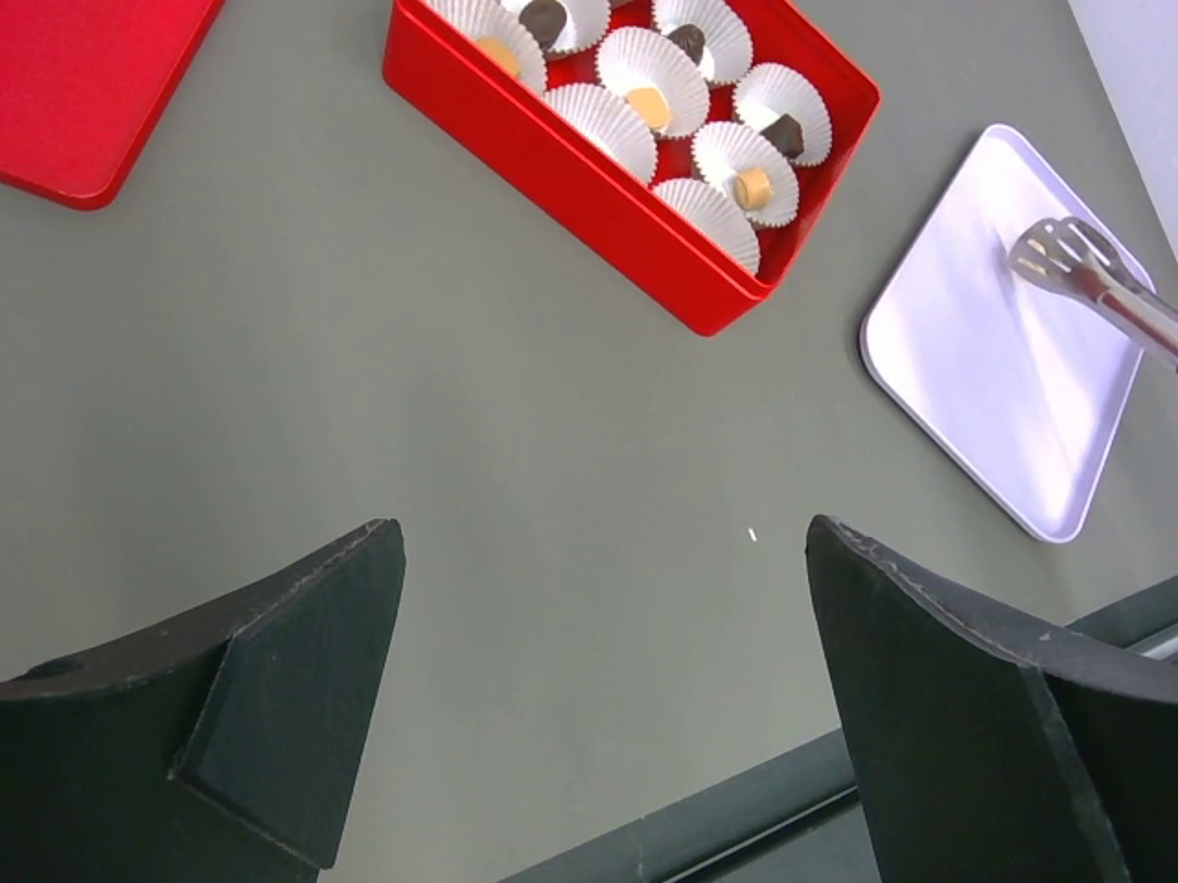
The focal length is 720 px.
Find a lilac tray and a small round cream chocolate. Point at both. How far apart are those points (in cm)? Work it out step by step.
Lilac tray: at (1004, 366), depth ≈ 53.4 cm
Small round cream chocolate: at (645, 100), depth ≈ 44.4 cm
Gap across the image ≈ 31.6 cm
Depth gap = 53.4 − 44.4 = 9.0 cm
Straight-line distance = √(gap across the image² + depth gap²) = √(31.6² + 9.0²) = 32.9 cm
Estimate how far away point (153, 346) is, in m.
0.316
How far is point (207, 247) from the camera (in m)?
0.336
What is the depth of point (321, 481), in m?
0.330
